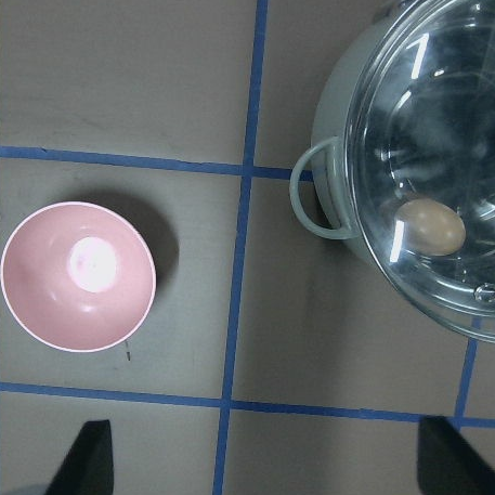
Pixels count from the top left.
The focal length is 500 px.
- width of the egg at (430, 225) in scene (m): 0.044
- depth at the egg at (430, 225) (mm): 400
